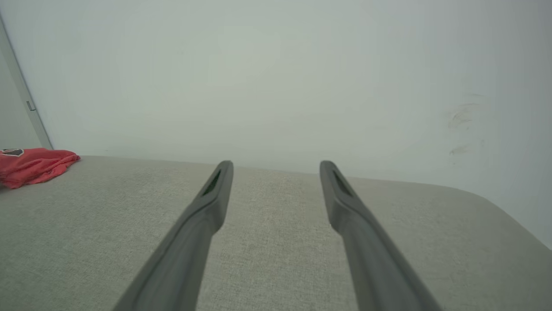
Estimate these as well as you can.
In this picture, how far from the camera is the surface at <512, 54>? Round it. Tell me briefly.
Somewhere near 0.47 meters.
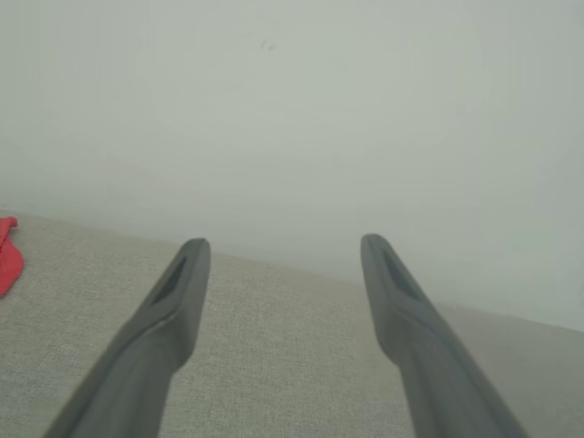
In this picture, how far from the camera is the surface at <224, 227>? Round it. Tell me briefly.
Somewhere near 0.65 meters.
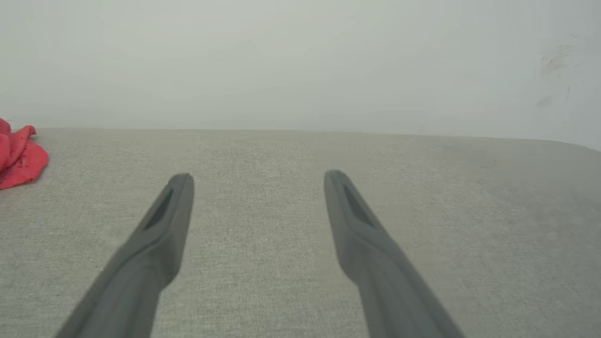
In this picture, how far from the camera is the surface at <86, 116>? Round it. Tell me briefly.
Somewhere near 0.58 meters.
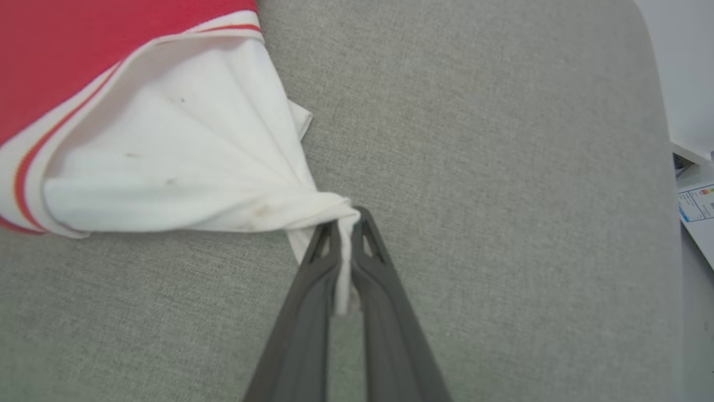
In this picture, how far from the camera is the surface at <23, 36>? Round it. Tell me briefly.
Somewhere near 0.13 meters.
